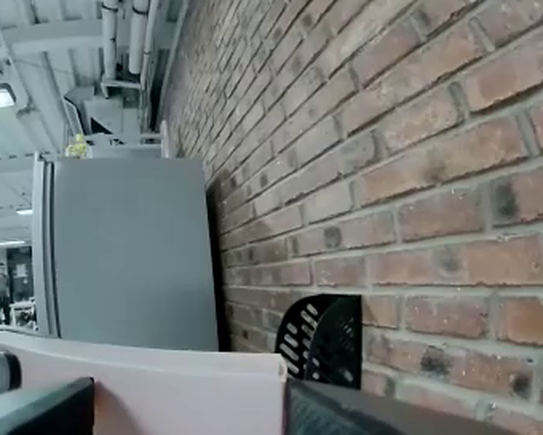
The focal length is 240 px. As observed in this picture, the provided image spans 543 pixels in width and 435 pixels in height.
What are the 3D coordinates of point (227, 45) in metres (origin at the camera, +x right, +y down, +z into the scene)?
(-0.107, -0.575, 0.749)

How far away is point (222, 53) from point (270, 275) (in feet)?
2.459

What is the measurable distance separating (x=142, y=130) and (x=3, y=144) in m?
1.937

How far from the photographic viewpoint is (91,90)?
1.619 meters

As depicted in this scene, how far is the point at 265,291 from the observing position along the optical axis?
60.7 centimetres

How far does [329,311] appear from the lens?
0.336 m

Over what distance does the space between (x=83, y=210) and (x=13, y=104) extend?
1.622 m

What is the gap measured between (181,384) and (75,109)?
2.367 meters

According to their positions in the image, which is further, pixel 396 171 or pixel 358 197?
pixel 358 197

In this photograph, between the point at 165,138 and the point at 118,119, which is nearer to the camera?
the point at 165,138

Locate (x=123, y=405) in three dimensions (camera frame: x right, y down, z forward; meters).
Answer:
(-0.054, 0.074, 0.064)

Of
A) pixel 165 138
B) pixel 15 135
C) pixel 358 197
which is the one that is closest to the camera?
pixel 358 197

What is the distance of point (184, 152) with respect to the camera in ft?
4.123

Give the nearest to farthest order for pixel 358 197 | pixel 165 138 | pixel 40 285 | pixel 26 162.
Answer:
pixel 358 197
pixel 40 285
pixel 165 138
pixel 26 162

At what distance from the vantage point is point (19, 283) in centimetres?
271.0

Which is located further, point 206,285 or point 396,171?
point 206,285

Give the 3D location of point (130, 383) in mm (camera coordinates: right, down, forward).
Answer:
(-51, 64, 68)

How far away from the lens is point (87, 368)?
67 mm

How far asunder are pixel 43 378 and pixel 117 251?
0.613 meters

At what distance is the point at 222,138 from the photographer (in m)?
0.818

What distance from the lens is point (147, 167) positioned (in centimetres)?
70.1

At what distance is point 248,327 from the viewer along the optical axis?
67.2cm

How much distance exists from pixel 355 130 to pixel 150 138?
124.2 cm
